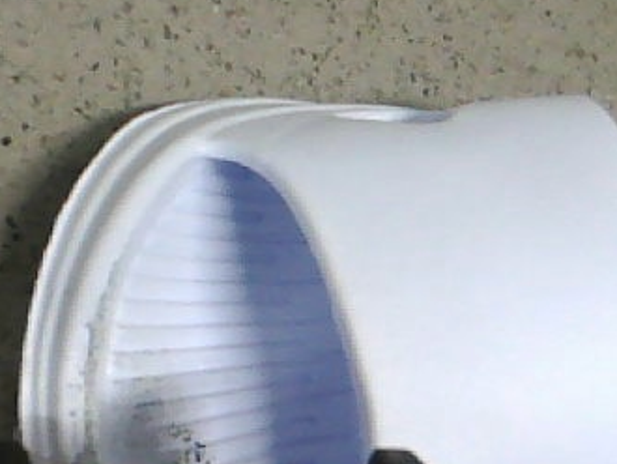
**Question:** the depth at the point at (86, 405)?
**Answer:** 13.1 cm from the camera.

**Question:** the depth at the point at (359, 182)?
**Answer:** 16.4 cm from the camera.

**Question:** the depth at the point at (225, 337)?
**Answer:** 15.8 cm from the camera.

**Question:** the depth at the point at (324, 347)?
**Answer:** 15.9 cm from the camera.

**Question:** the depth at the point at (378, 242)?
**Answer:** 15.8 cm from the camera.

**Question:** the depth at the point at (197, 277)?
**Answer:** 15.7 cm from the camera.

